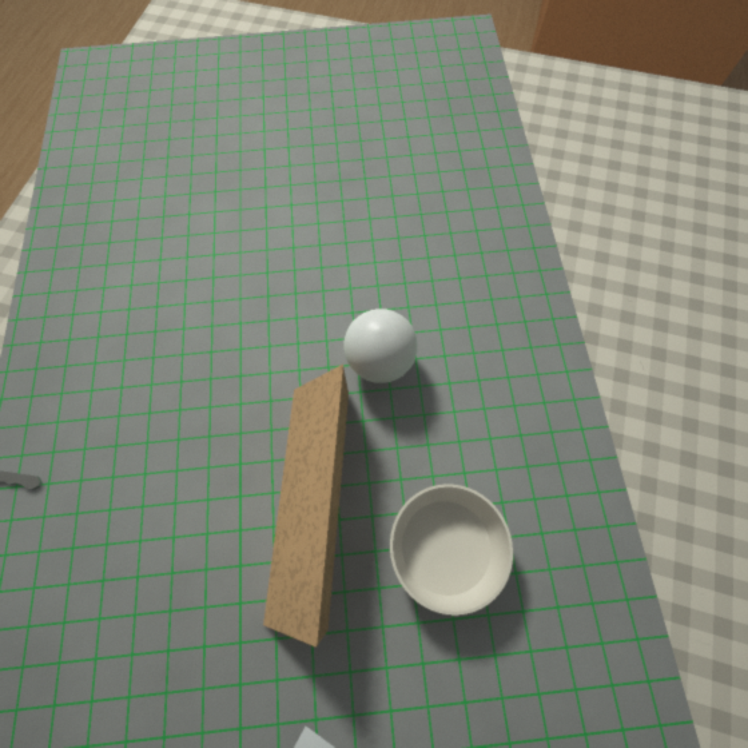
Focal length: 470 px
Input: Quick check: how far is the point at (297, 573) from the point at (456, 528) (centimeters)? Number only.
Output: 8.6
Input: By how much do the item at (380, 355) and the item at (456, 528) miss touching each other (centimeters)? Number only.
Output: 6.2
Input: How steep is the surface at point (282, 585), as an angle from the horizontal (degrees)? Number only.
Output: 54
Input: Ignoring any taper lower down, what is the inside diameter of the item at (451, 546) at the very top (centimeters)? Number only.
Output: 5.7
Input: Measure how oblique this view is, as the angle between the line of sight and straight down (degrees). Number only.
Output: 21
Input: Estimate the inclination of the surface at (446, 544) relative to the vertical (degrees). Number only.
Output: 90
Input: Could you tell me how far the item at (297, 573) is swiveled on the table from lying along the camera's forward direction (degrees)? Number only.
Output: 6
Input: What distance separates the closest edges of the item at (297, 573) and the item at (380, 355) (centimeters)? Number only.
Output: 0.8
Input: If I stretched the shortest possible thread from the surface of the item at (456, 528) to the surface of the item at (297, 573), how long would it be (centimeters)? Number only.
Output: 2.9
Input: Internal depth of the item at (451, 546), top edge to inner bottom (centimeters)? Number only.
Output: 1.8
